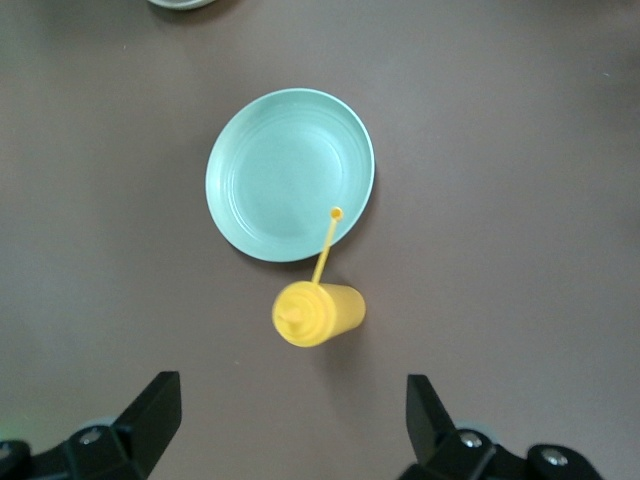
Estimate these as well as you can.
Query: How far to the left or right of where the gripper is pointing is the mint green plate at 289,173? (in cm) Format: JSON Count left as positive.
Result: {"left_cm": 2.4}
Query: Compute the depth of the yellow squeeze bottle at 317,314 in camera coordinates. (in cm) Format: JSON
Result: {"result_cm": 27.1}
Query: how much left or right till im lined up with the yellow squeeze bottle at 317,314
(in cm) Format: JSON Use signs: + is left.
Result: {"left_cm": -0.8}
Query: Homework: in the wrist camera image, how far above or below the gripper axis is the mint green plate at 289,173? (in cm) Format: JSON Use signs: + is down.
Result: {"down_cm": -10.5}
